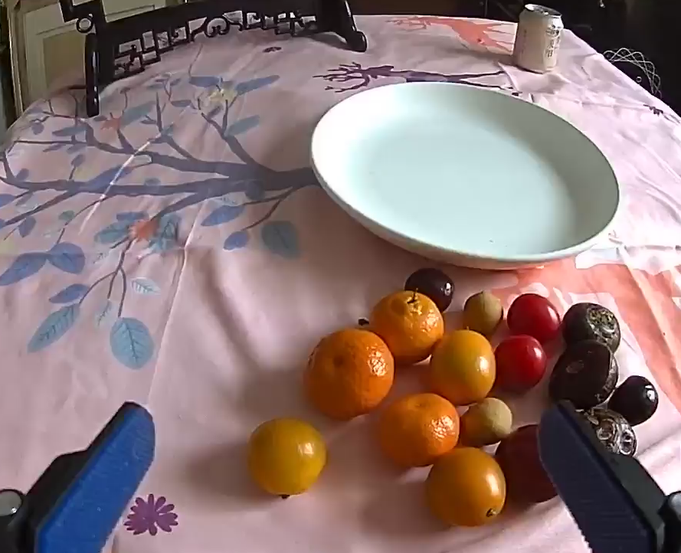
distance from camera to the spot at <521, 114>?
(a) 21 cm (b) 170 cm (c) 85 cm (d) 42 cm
d
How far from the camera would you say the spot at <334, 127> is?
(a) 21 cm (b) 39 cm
b
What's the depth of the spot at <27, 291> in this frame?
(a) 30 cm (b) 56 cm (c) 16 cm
a
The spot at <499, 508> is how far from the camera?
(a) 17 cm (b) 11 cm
a
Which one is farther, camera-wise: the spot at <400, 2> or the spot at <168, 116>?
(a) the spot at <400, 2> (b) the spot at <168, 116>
a
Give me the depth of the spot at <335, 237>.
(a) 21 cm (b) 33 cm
b
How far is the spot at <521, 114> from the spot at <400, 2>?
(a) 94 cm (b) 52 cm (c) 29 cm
a
